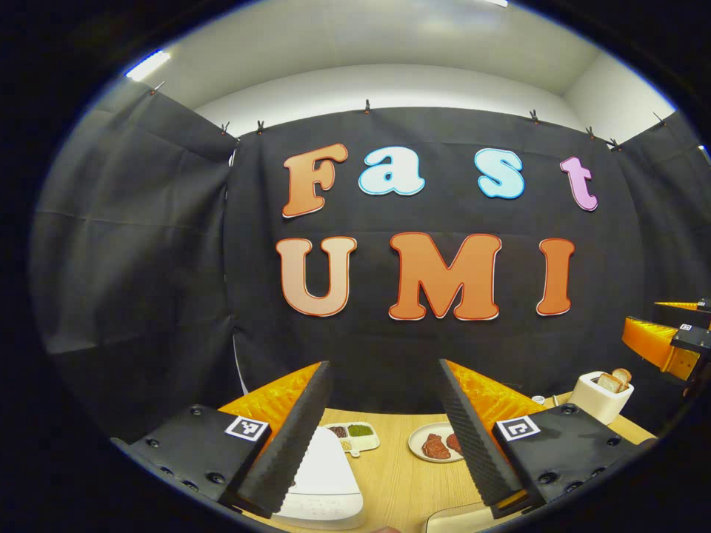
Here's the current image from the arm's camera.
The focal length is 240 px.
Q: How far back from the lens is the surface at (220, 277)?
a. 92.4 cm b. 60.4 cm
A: a
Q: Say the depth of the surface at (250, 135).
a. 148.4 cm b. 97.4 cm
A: b
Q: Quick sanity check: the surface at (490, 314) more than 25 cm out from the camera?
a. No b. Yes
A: b
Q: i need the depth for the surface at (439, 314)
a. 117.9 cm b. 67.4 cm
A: b
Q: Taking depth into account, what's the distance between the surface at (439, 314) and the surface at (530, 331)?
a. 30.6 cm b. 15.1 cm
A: a
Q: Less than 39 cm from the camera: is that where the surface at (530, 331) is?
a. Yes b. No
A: b
